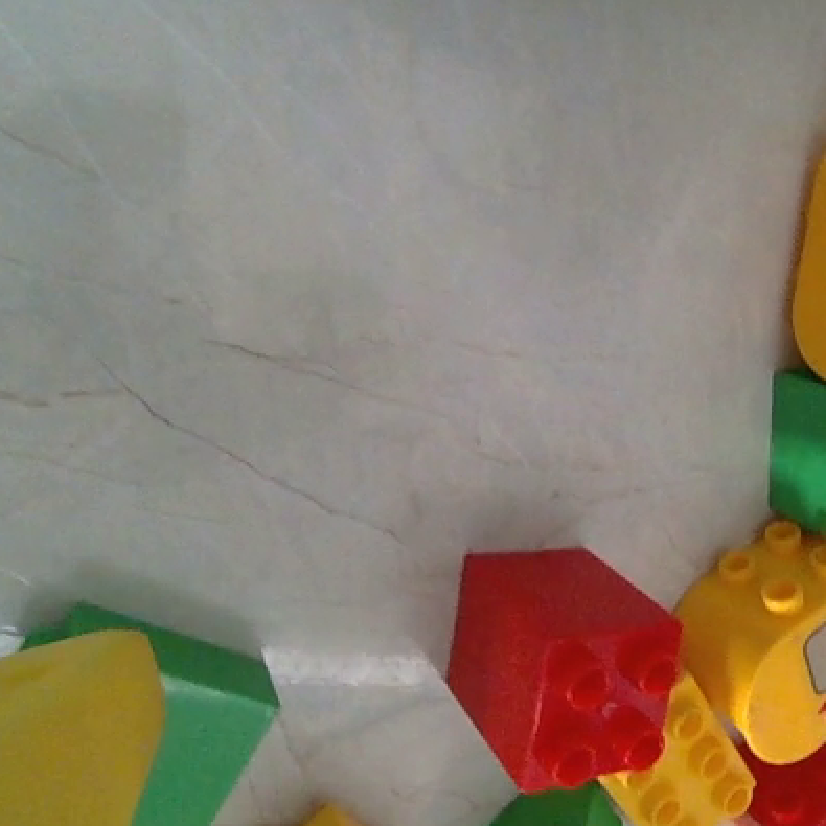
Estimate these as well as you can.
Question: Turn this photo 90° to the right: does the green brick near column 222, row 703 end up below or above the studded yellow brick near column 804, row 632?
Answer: above

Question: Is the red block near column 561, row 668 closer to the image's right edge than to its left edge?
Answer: yes

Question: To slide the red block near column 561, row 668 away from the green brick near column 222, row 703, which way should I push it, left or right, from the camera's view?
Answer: right

